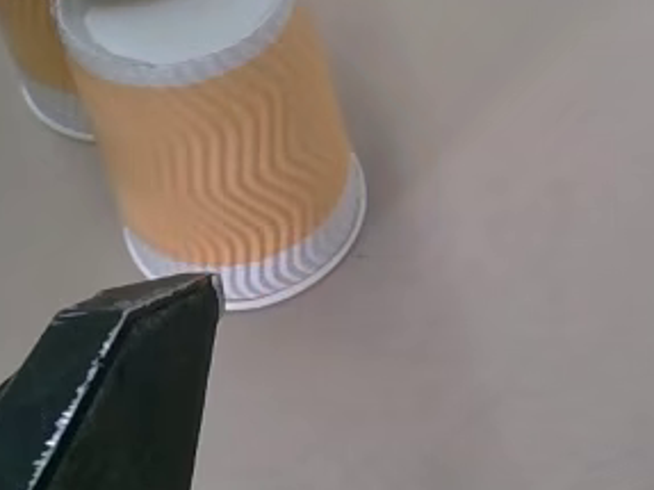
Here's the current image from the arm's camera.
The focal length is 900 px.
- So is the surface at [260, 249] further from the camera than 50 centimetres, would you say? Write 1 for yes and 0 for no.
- 0
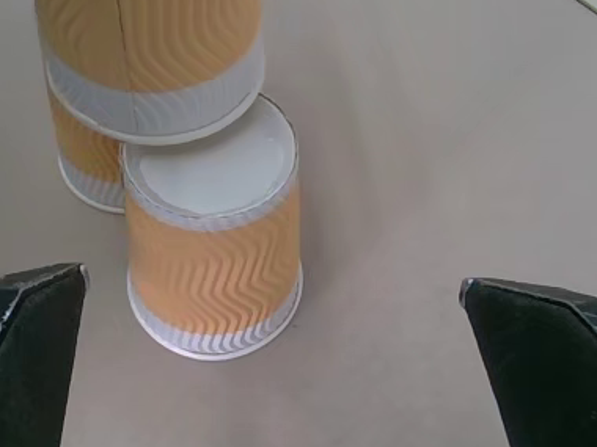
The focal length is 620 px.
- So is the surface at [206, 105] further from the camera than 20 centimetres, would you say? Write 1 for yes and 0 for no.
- 0
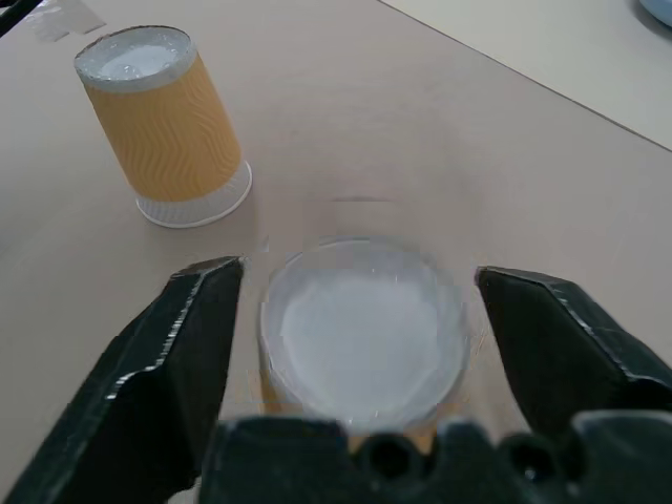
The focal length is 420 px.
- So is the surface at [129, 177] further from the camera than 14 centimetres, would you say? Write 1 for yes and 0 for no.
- 1
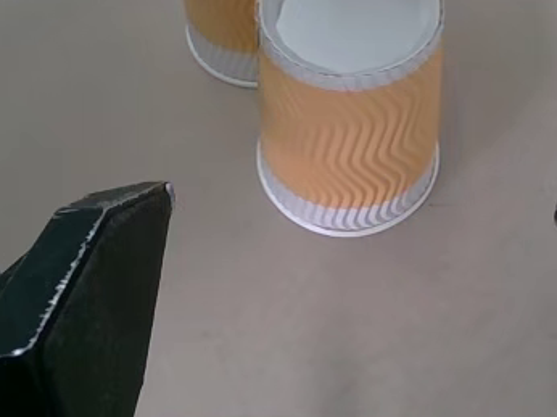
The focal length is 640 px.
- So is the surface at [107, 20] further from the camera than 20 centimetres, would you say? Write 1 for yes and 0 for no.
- 1
